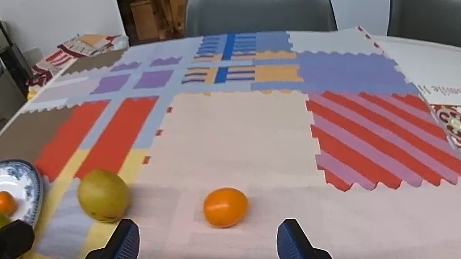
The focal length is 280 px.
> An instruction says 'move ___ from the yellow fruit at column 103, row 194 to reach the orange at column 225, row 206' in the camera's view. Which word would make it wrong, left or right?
left
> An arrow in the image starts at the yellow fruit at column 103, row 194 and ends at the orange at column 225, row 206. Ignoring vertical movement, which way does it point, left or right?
right
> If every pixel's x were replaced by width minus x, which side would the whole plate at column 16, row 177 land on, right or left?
right
